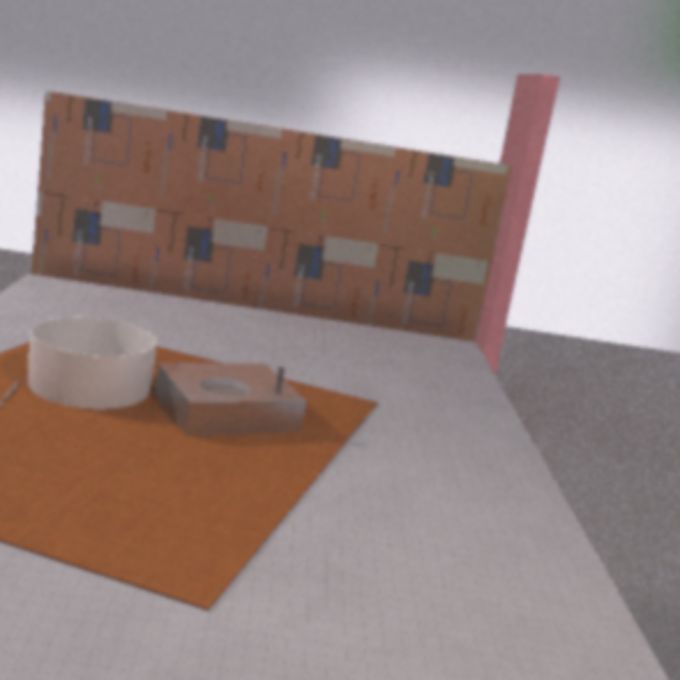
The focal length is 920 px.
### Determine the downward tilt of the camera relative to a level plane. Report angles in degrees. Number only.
16

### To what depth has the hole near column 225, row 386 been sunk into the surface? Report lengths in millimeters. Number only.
7

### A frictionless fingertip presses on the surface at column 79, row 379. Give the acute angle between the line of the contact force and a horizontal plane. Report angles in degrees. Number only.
2

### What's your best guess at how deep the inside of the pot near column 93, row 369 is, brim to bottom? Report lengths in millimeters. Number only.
49

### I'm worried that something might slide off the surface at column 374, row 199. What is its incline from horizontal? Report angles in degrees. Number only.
90

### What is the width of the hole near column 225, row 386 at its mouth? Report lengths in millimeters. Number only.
52

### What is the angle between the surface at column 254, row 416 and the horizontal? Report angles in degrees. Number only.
90

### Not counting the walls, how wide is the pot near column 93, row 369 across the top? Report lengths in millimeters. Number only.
128

